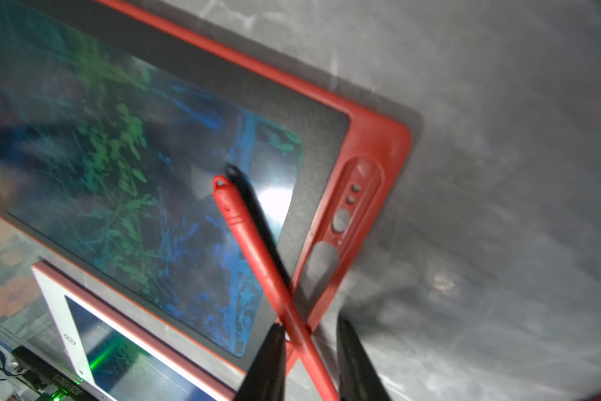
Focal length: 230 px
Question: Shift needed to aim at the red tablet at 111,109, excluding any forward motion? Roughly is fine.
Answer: left 7 cm and up 8 cm

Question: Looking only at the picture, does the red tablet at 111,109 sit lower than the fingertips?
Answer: no

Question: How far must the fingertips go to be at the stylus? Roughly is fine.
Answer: 6 cm

